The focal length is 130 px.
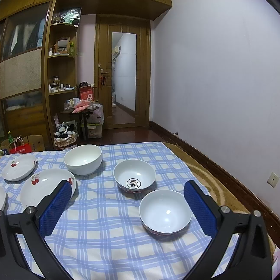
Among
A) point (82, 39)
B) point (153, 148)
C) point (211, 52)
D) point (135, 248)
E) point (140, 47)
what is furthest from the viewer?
point (140, 47)

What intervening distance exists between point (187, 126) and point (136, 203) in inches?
53.92

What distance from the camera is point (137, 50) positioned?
5.984 feet

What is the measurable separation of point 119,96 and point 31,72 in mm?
1414

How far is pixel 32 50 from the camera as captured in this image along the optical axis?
32.95 inches

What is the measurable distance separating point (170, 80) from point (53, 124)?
1.604 meters

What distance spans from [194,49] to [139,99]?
1262 mm

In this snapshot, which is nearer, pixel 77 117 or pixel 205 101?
pixel 205 101

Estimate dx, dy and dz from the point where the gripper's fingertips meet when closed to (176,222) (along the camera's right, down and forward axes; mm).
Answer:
(94, 138, 113)

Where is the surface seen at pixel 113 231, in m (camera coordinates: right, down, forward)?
(-0.052, 0.191, 0.224)

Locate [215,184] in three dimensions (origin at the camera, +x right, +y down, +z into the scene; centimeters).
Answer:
(26.4, 14.9, 38.5)

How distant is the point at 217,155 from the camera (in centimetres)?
111.1

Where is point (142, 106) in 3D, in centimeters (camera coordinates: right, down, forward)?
(5.5, -57.7, 223.2)

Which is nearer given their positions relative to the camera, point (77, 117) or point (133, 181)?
point (133, 181)

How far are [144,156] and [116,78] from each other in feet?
5.937

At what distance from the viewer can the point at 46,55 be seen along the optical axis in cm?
93.6

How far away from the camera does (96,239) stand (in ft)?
0.666

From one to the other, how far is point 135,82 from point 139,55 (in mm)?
483

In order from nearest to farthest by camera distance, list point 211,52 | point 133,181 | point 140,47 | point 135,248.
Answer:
1. point 135,248
2. point 133,181
3. point 211,52
4. point 140,47

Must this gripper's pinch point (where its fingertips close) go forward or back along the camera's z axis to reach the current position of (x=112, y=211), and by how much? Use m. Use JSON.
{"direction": "forward", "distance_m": 0.140}

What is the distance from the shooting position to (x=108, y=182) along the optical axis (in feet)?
1.224

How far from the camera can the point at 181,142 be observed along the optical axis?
162.5 centimetres

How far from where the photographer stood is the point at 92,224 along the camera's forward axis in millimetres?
237

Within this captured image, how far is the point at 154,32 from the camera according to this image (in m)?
1.733

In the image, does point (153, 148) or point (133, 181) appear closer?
point (133, 181)

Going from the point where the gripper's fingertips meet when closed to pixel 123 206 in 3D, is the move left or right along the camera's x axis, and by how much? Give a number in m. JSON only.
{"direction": "left", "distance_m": 0.027}

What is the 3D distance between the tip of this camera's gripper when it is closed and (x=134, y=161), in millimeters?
268
